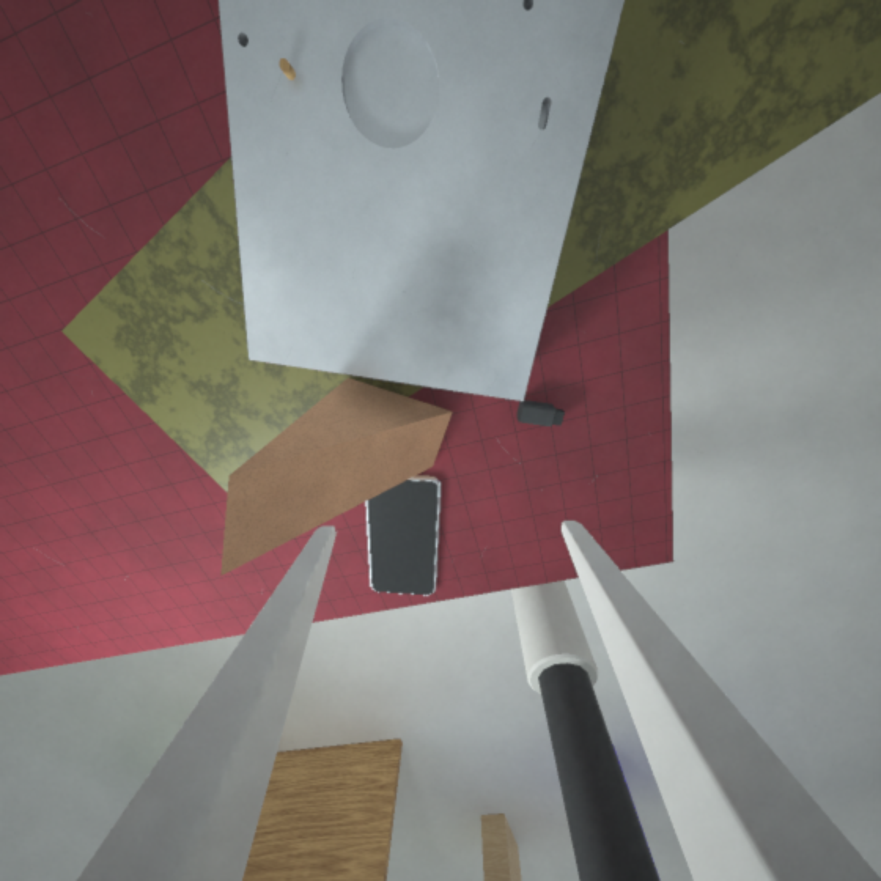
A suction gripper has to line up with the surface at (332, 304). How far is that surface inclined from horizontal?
0°
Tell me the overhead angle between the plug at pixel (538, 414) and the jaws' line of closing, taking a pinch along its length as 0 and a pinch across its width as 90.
8°
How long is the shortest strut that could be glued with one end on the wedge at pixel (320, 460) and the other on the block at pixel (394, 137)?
2.0 centimetres
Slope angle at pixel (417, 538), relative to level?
0°
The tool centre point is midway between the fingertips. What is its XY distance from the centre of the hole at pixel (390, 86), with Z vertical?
16.4 centimetres
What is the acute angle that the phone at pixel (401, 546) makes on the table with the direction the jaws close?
87°
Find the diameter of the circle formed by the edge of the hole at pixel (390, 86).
5.3 centimetres
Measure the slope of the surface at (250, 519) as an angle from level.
61°
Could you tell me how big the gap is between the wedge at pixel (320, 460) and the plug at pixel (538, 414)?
6.0 centimetres
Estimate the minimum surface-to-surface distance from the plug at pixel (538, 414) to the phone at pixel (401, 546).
10.1 centimetres
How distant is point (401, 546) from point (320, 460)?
21.6 centimetres
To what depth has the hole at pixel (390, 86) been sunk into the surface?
0.5 centimetres
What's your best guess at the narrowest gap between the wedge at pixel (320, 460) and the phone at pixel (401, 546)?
1.1 centimetres
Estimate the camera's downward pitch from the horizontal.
66°
